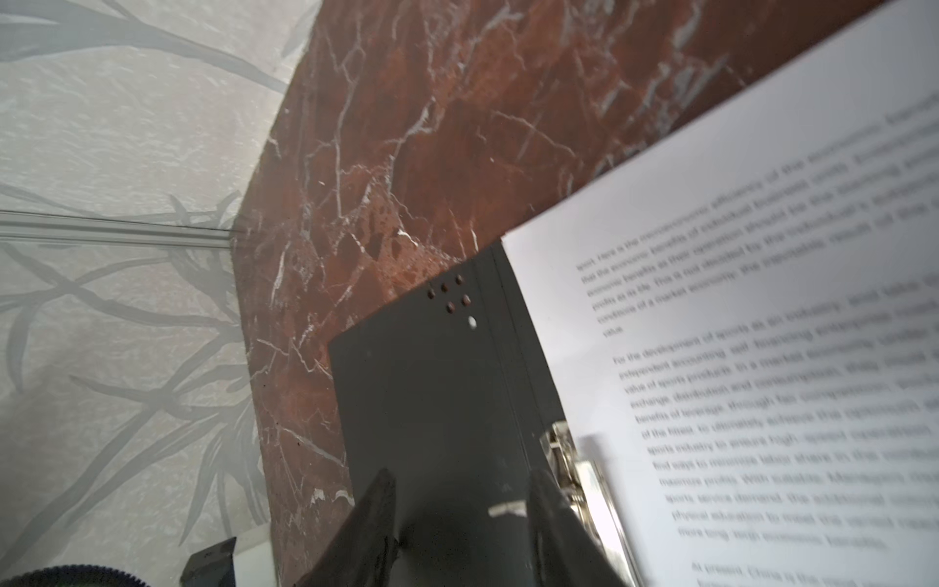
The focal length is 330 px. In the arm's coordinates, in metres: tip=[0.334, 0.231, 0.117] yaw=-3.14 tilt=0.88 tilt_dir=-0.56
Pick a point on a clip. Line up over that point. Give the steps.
Clip: at (585, 472)
Where the gripper would land: (596, 399)
Error right in the image ≈ -0.003 m
Error up in the image ≈ -0.034 m
Image right, in the arm's axes = (cos(yaw), sin(yaw)) = (cos(-3.14), sin(-3.14)) = (-1.000, -0.002)
Image up, in the arm's axes = (-sin(yaw), cos(yaw)) = (0.002, -1.000)
Move = error right × image right + error up × image up = -0.003 × (-1.000, -0.002) + (-0.034) × (0.002, -1.000) = (0.003, 0.034) m
New position = tip + move = (0.334, 0.231) + (0.003, 0.034) = (0.337, 0.265) m
Length of the move = √(0.003² + 0.034²) = 0.034 m
Already lined up (within 0.02 m)? 0.034 ≥ 0.02, so no
